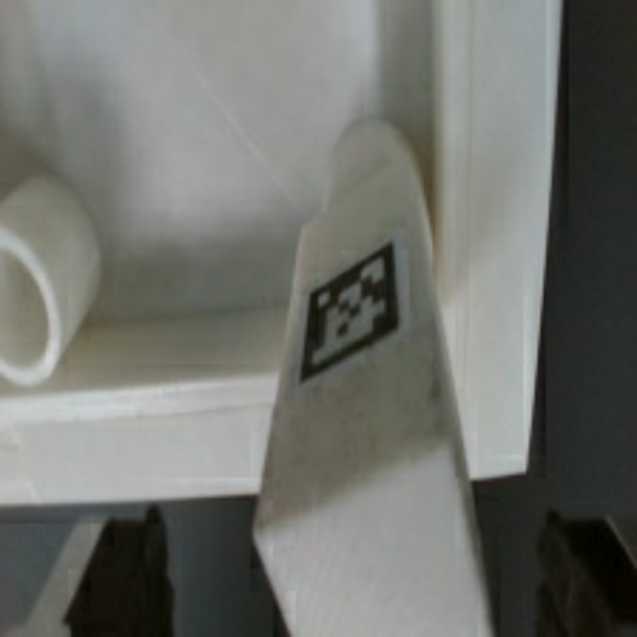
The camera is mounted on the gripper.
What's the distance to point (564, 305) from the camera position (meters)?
Roughly 0.16 m.
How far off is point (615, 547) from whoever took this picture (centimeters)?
Roughly 7 cm.
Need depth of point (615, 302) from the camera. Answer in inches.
The depth is 6 in.
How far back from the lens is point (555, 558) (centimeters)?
Point (555, 558) sits about 8 cm away.
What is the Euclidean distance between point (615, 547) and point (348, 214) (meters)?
approx 0.07 m
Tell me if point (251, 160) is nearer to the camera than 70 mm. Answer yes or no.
no
